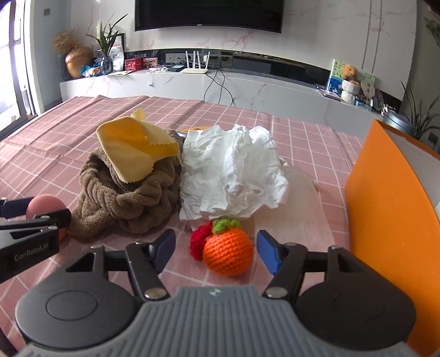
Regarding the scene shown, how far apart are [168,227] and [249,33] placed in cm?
160.1

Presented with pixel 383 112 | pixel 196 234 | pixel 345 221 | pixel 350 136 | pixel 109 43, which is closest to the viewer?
pixel 196 234

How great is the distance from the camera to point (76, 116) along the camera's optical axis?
443mm

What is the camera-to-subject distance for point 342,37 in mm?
1020

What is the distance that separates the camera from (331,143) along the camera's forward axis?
0.385 m

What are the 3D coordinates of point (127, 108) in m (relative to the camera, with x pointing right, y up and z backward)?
(-0.232, 0.199, -0.473)

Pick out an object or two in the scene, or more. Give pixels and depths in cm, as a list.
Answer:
- yellow cloth (135, 149): 17.6 cm
- brown braided plush cloth (129, 197): 16.9 cm
- crumpled white cloth (234, 170): 17.2 cm
- crocheted orange fruit (228, 254): 14.7 cm
- pale flat cloth (297, 220): 18.1 cm
- orange box (390, 220): 12.5 cm

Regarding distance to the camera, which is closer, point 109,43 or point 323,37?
point 323,37

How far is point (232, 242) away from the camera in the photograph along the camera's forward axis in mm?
150

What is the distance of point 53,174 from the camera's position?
25.7 cm

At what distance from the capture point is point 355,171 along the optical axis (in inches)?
9.28

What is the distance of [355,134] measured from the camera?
4.106 feet

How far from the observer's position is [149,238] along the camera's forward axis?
0.633 ft

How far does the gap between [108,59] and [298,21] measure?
1.657m

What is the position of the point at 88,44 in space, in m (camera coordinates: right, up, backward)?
(-1.379, 1.512, -1.490)

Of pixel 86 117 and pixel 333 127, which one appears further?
pixel 333 127

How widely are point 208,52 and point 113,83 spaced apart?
880mm

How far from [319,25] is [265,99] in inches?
30.21
